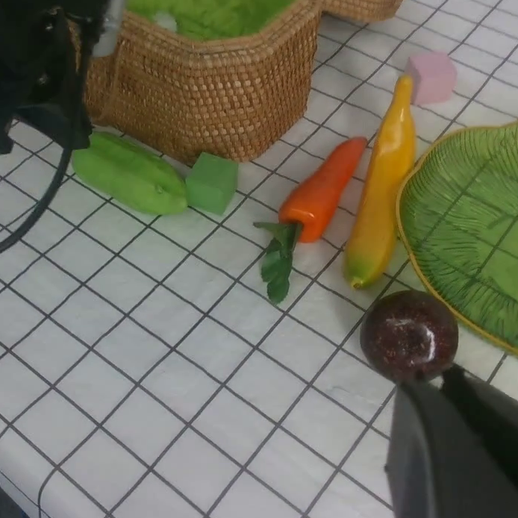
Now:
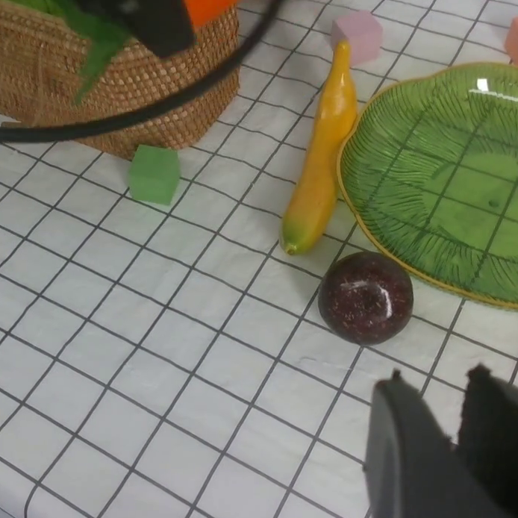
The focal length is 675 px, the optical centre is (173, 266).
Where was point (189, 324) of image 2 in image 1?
[227, 335]
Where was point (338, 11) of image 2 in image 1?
[414, 49]
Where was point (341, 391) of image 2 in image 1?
[370, 426]
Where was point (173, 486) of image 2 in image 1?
[189, 492]
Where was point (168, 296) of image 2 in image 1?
[209, 305]
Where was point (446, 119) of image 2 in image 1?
[510, 171]
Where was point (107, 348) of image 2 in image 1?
[143, 346]
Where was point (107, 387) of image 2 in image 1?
[137, 384]
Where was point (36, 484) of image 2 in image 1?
[55, 467]
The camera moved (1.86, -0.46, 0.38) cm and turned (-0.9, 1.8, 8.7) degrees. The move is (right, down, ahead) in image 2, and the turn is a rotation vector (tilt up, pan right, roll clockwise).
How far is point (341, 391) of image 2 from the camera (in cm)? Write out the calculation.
In image 1: (370, 426)
Lens distortion: small
Without the rotation = (370, 426) rotated by (0.9, -1.8, -8.7) degrees = (367, 384)
Shift in x = 367 - 341 = 26 px
Pixels from centre = 367 - 173 = 194 px
Depth = (focal length * move right - pixels from centre * move ahead) / shift = (675 * 1.86 - 194 * 0.38) / 26 = (1255.5 - 73.72) / 26 = 1181.78 / 26 = 45.5 cm
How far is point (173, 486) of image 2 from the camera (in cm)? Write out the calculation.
In image 1: (189, 492)
Lens distortion: small
Without the rotation = (189, 492) rotated by (0.9, -1.8, -8.7) degrees = (201, 477)
Shift in x = 201 - 173 = 28 px
Pixels from centre = 201 - 173 = 28 px
Depth = (focal length * move right - pixels from centre * move ahead) / shift = (675 * 1.86 - 28 * 0.38) / 28 = (1255.5 - 10.64) / 28 = 1244.86 / 28 = 44.5 cm
